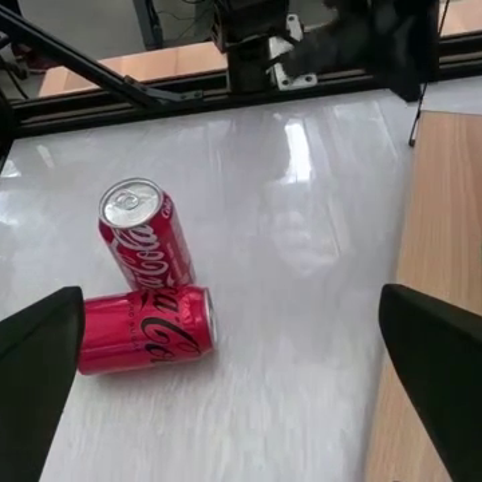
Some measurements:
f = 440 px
Compute the real length of the red can at (x=137, y=225). (in inches) Round it. Write numbers in words. Answer: Four inches.
Determine whether the red can at (x=137, y=225) is narrower than 1.6 inches. Answer: No.
How far away does the red can at (x=137, y=225) sit from the point where this was shot, in inches? Round it. Write numbers in words. Answer: Thirteen inches.
